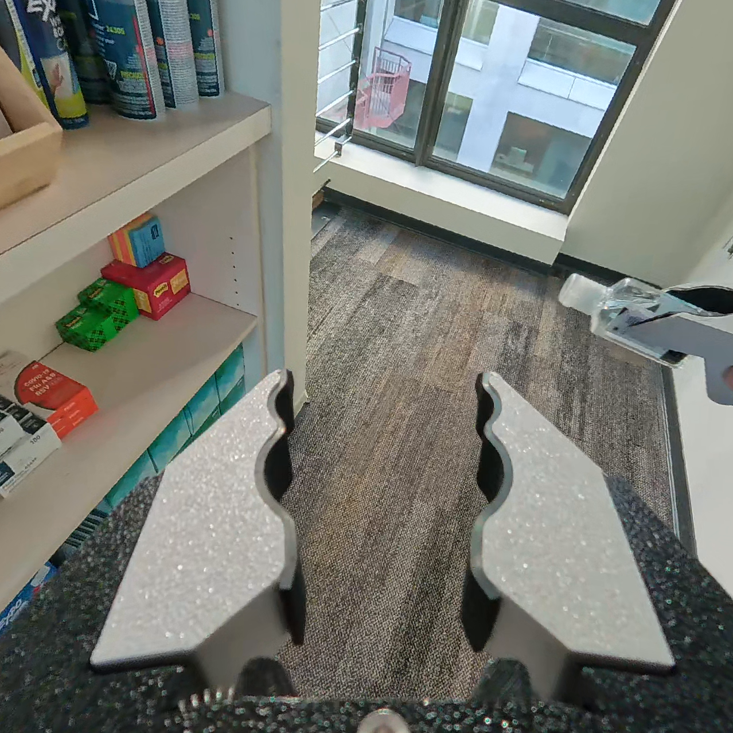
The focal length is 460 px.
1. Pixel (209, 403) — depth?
~109.2 cm.
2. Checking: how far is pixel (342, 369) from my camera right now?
~163.3 cm.
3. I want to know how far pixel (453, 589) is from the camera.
~111.5 cm.
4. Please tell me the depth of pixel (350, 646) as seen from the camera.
~98.7 cm.
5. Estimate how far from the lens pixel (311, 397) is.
~151.5 cm.
